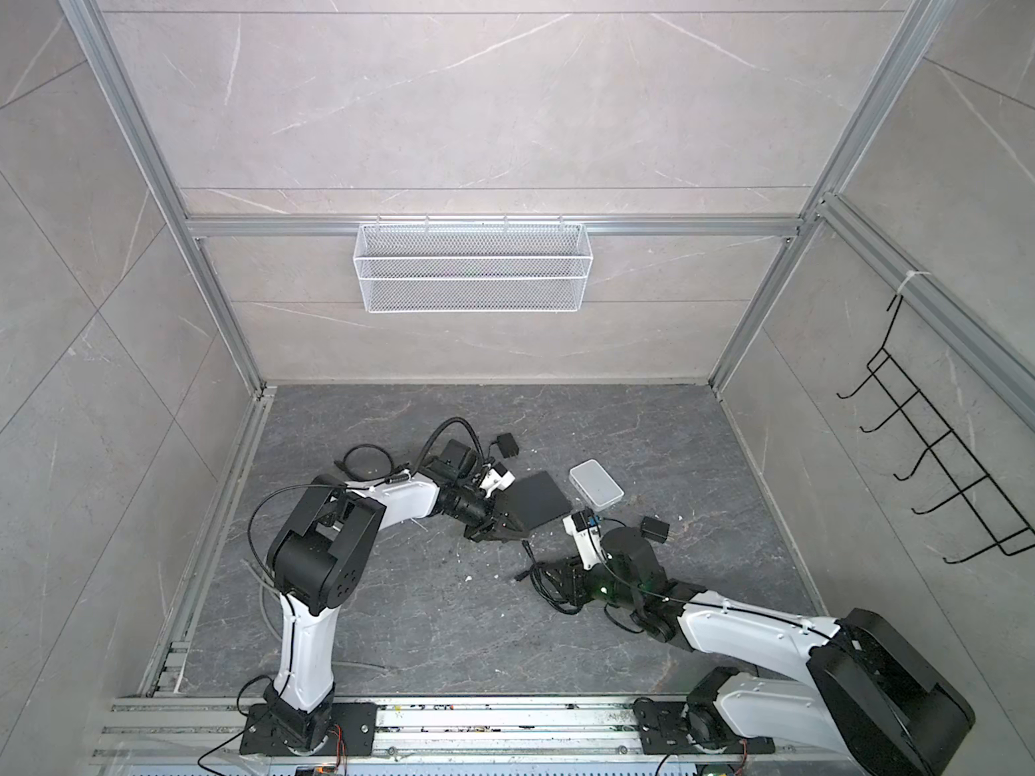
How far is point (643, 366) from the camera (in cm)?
124.0
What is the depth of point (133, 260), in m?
0.820
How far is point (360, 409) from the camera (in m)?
1.179
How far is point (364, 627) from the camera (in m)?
0.856
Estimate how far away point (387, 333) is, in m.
1.151
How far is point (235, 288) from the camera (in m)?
1.071
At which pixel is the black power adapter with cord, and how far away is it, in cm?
(508, 445), 109.8 cm
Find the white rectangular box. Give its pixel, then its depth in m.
(600, 489), 1.011 m
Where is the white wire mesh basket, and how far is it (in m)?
(545, 272), 0.909 m
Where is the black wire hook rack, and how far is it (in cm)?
(885, 376), 79.7 cm
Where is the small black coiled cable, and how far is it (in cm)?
(342, 464), 106.2 cm
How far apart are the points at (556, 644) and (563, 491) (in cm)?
31.2
